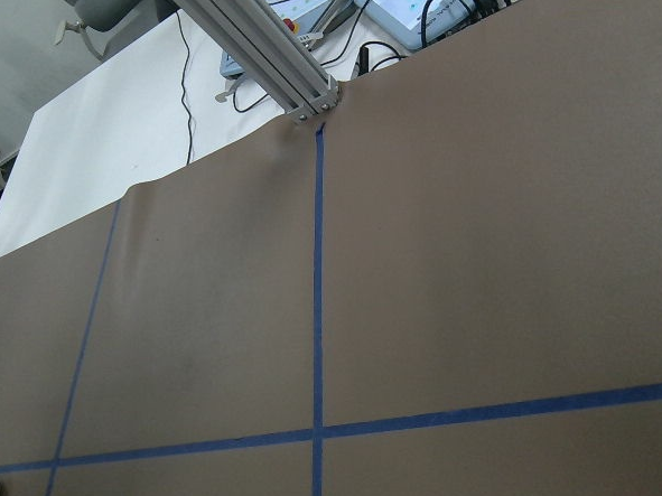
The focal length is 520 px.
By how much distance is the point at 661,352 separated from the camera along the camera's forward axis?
331 millimetres

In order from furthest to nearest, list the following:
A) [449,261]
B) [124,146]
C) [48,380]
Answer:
[124,146], [48,380], [449,261]

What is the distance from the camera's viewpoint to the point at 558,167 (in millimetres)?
425

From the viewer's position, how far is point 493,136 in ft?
1.56

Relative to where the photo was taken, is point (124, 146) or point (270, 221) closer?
point (270, 221)

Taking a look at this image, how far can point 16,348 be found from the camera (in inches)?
32.57

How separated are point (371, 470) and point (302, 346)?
0.444ft

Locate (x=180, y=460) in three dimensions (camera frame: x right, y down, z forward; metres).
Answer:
(-0.153, 0.217, 0.528)

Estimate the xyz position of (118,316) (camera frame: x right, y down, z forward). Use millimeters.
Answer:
(-287, 92, 701)

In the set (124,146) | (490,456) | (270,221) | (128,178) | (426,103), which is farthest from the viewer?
(124,146)

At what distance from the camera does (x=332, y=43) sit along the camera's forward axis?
2.840ft

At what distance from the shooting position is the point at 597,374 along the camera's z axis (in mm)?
346

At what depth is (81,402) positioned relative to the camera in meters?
0.67

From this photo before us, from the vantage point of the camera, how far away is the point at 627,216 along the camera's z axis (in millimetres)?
377

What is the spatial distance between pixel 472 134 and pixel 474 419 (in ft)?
0.85

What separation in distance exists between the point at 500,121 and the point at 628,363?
0.793ft

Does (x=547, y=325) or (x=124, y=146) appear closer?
(x=547, y=325)

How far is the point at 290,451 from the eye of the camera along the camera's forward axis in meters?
0.46

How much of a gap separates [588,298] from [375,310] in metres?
0.18

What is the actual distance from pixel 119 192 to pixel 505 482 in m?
0.96

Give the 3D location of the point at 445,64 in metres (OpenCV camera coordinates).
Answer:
(0.122, -0.195, 0.548)

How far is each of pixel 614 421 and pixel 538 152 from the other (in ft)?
0.73
